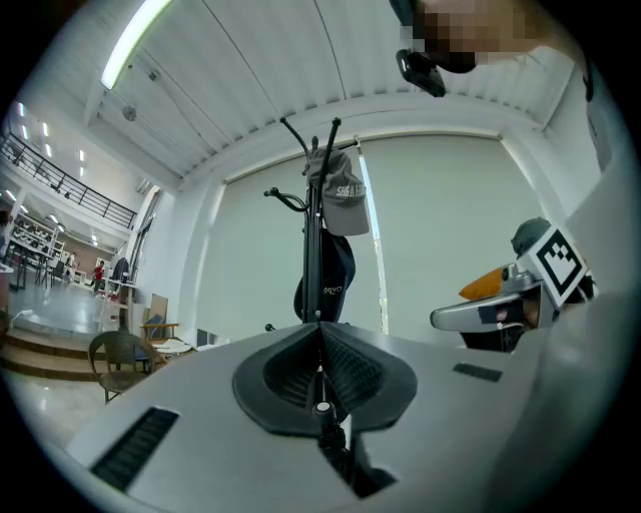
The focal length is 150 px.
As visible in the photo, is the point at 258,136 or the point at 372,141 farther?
the point at 258,136

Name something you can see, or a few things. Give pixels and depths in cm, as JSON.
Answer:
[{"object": "rack", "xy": [315, 261], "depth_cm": 35.8}]

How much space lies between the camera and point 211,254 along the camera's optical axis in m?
1.414

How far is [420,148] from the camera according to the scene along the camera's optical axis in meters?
1.072

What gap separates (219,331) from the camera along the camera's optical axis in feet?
3.626

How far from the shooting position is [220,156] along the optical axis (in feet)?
5.129

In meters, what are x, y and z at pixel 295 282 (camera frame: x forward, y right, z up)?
(1.039, -0.162, -0.205)

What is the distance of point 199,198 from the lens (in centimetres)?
154.1

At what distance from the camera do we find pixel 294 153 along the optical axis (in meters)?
1.444

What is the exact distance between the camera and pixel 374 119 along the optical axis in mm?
1106

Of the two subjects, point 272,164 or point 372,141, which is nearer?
point 372,141

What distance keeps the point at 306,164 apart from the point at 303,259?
304 mm

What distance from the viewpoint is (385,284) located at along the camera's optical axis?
86.3 centimetres

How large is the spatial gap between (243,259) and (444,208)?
1.643 metres

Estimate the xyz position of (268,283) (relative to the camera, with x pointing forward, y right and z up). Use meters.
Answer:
(1.104, -0.381, -0.230)

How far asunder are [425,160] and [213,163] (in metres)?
2.415

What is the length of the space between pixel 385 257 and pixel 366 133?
1.220 meters

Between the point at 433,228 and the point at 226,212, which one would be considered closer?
the point at 433,228
